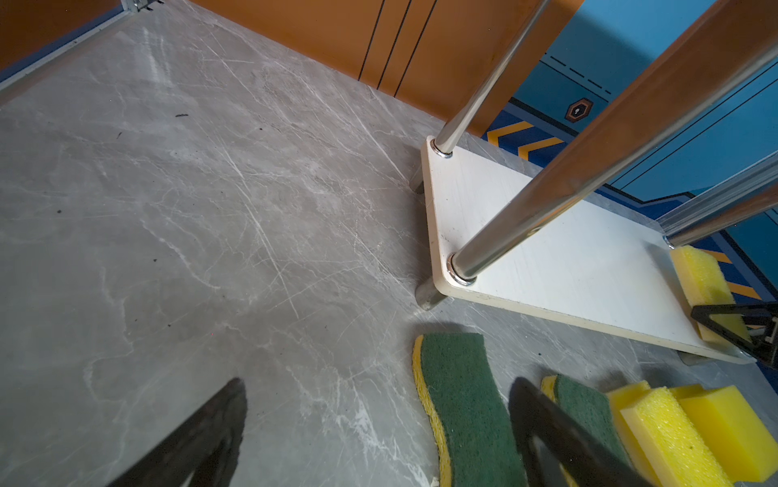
<question>If someone said the camera shows the green sponge at 460,398 on the gripper's left, would you agree or disagree? Return JSON.</question>
<answer>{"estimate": "disagree"}</answer>
<question>Turn the image upside down: which of the green sponge at 460,398 or the thin metal rod at 455,127 would now appear lower? Return JSON.</question>
<answer>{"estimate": "the thin metal rod"}</answer>
<question>With respect to the green sponge at 460,398, does a leftward slide of the gripper in the camera image move it away from it or toward it? Return JSON.</question>
<answer>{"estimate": "away from it"}</answer>
